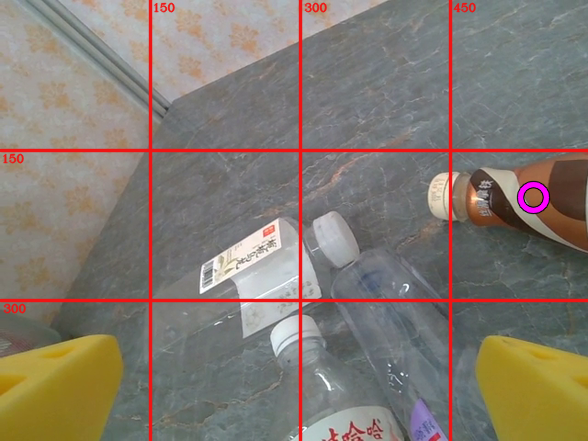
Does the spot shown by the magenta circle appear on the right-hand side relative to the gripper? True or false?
True
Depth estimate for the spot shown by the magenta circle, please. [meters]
0.184
